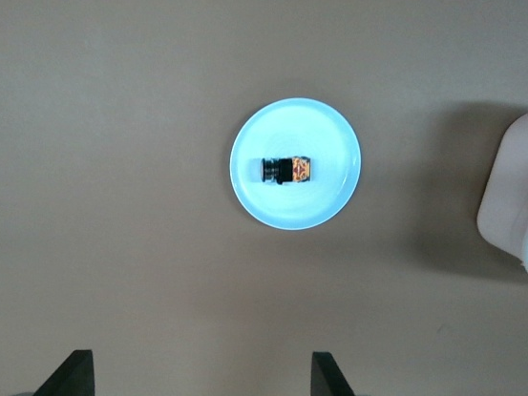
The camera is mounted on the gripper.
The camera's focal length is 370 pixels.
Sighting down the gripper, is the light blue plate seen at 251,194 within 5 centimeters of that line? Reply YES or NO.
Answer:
NO.
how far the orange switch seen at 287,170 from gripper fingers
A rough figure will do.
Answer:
39 centimeters.
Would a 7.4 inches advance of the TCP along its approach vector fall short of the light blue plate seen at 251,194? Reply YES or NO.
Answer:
YES.
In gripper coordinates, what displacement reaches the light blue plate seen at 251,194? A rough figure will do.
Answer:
5 centimeters to the right; 8 centimeters up; 39 centimeters forward.
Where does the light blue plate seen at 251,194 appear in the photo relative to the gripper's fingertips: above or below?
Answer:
Above.
